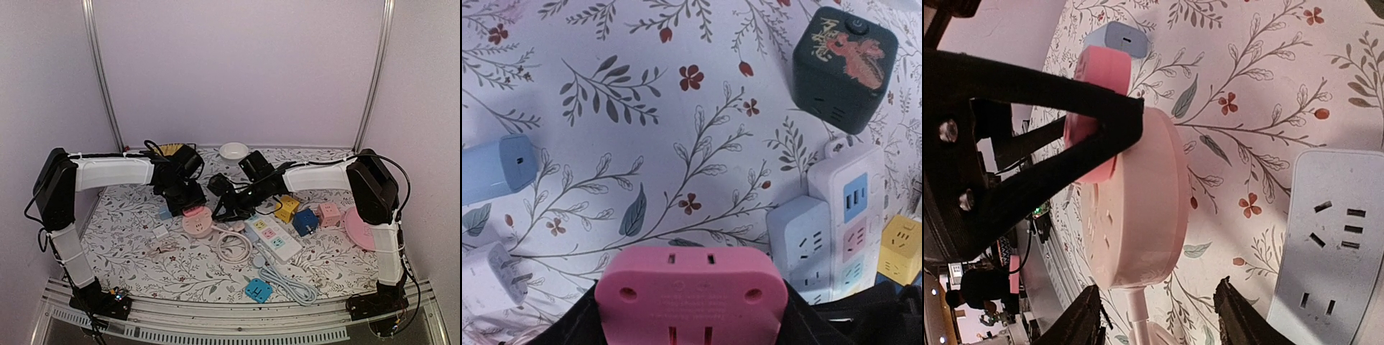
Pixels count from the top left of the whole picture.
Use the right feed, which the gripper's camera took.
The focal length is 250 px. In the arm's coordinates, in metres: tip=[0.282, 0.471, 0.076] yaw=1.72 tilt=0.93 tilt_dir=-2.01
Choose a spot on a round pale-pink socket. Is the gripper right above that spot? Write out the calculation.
Round pale-pink socket: at (1139, 201)
Spot straight below the gripper: (1239, 256)
Error right in the image: about -0.003 m
Error up in the image: about 0.041 m
Image right, in the arm's axes = (cos(yaw), sin(yaw)) = (cos(1.72), sin(1.72)) = (-0.149, 0.989)
Image up, in the arm's axes = (-sin(yaw), cos(yaw)) = (-0.989, -0.149)
Move = error right * image right + error up * image up = -0.003 * (-0.149, 0.989) + 0.041 * (-0.989, -0.149) = (-0.040, -0.009) m
Goal = tip + move = (0.282, 0.471) + (-0.040, -0.009) = (0.242, 0.462) m
Length of the move = sqrt((-0.040)^2 + (-0.009)^2) = 0.041 m
Lined up (within 0.02 m)? 0.041 >= 0.02, so no
